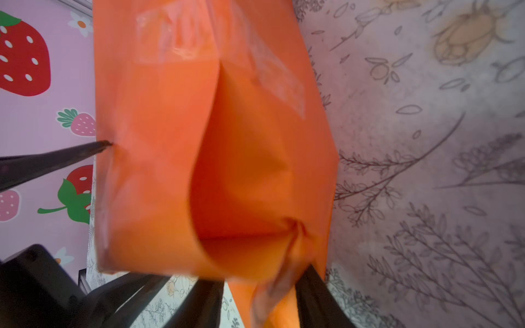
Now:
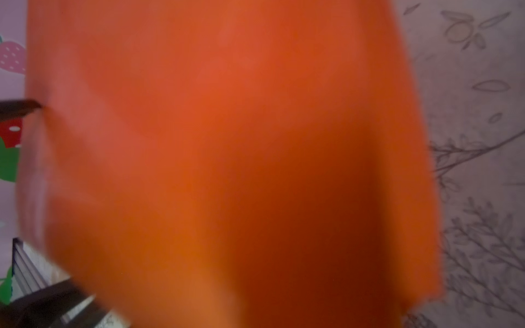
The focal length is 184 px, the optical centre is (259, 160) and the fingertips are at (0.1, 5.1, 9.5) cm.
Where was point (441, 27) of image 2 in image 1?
[367, 69]
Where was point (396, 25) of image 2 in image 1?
[334, 71]
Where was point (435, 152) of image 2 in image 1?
[378, 166]
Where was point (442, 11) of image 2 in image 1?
[365, 57]
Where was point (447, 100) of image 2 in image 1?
[380, 123]
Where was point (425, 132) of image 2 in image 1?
[368, 150]
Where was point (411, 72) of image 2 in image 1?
[352, 105]
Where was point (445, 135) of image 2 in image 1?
[383, 152]
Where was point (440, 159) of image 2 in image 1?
[382, 172]
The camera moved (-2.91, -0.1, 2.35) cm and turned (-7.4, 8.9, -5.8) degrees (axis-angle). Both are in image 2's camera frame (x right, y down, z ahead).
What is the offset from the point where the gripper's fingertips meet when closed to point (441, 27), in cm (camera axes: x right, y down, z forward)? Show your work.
In image 1: (367, 69)
Lens distortion: small
Corrected for the turn = (367, 69) rotated by (7.4, -8.9, 5.8) degrees = (347, 56)
Parallax in x = 347 − 441 = -94 px
Pixels from centre = 347 − 259 = 88 px
Depth = (focal length × move right − pixels from centre × move ahead) / parallax = (184 × (-2.91) − 88 × 2.35) / (-94) = (-535.44 − 206.8) / (-94) = -742.24 / (-94) = 7.9 cm
Right of the camera ≈ 7.9 cm
Down from the camera ≈ -5.3 cm
From the fingertips = (right, down, depth) − fingertips = (7.9, -5.3, 7.9) − (0.1, 5.1, 9.5) = (7.8, -10.4, -1.6) cm
Between the fingers? no
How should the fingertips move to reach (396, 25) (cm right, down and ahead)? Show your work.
In image 1: (334, 71)
Lens distortion: small
Corrected for the turn = (334, 71) rotated by (7.4, -8.9, 5.8) degrees = (316, 53)
Parallax in x = 316 − 396 = -80 px
Pixels from centre = 316 − 259 = 57 px
Depth = (focal length × move right − pixels from centre × move ahead) / parallax = (184 × (-2.91) − 57 × 2.35) / (-80) = (-535.44 − 133.95) / (-80) = -669.39 / (-80) = 8.4 cm
Right of the camera ≈ 6.3 cm
Down from the camera ≈ -5.8 cm
From the fingertips = (right, down, depth) − fingertips = (6.3, -5.8, 8.4) − (0.1, 5.1, 9.5) = (6.2, -10.9, -1.1) cm
Between the fingers? no
